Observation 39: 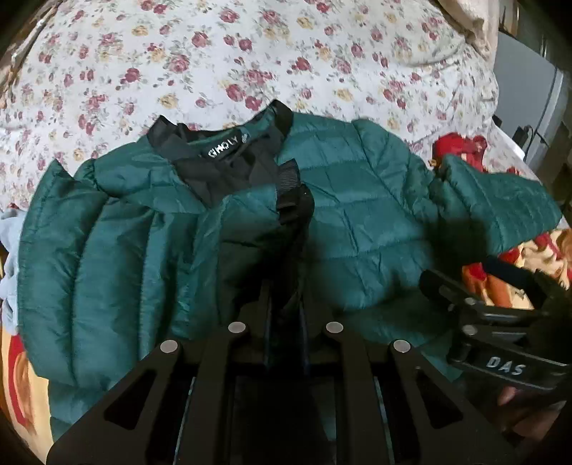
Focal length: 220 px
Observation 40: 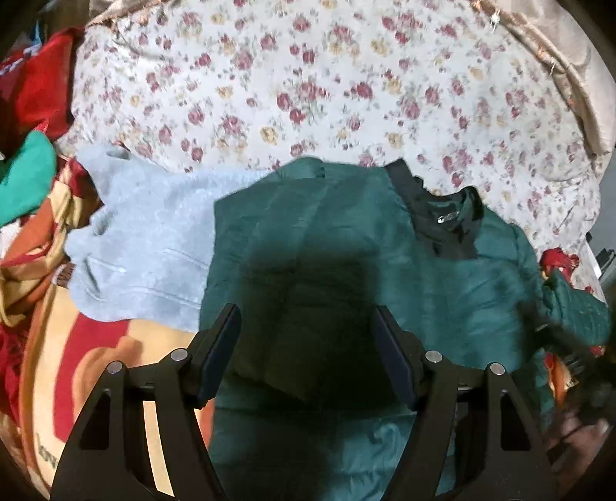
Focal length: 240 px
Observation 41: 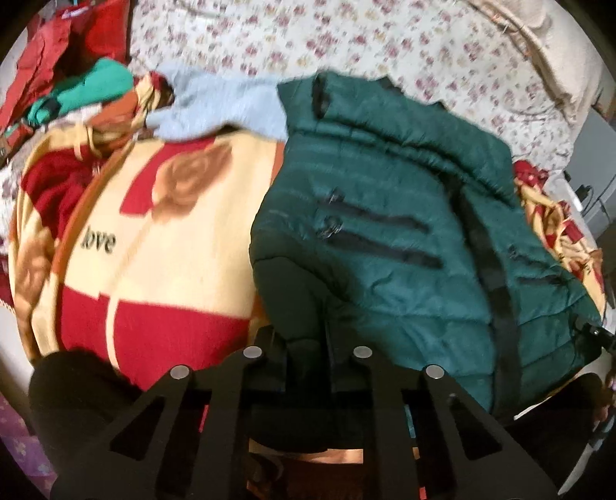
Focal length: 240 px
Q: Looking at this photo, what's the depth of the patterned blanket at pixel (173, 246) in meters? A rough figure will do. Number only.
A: 0.18
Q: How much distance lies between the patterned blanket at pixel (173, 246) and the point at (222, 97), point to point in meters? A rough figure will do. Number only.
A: 0.32
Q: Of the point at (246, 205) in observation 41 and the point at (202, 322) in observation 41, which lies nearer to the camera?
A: point at (202, 322) in observation 41
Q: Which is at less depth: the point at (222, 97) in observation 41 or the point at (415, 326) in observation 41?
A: point at (415, 326) in observation 41
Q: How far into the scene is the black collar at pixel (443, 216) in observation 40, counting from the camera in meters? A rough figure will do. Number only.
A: 0.26
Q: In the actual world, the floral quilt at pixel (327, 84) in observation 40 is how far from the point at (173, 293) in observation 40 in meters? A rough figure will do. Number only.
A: 0.31
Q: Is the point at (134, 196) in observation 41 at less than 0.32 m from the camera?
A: yes
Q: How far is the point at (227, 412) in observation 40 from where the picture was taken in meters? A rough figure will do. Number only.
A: 0.13
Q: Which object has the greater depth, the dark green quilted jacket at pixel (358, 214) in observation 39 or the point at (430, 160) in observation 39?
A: point at (430, 160) in observation 39
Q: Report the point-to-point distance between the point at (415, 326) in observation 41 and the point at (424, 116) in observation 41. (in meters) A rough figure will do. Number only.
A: 0.33
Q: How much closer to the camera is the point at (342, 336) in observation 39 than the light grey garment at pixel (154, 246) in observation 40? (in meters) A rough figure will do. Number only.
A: 0.13
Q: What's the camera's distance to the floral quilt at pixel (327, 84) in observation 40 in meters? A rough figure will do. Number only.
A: 0.26
